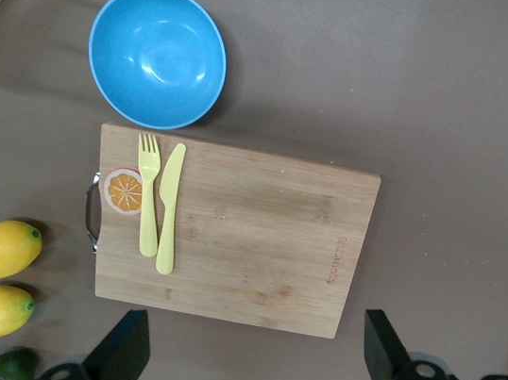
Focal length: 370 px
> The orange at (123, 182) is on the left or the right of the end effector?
Left
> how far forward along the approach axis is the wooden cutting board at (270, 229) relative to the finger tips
285 mm
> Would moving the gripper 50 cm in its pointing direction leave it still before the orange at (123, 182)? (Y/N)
N
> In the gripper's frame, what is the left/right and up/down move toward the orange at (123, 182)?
Left: 177 mm; up: 35 mm
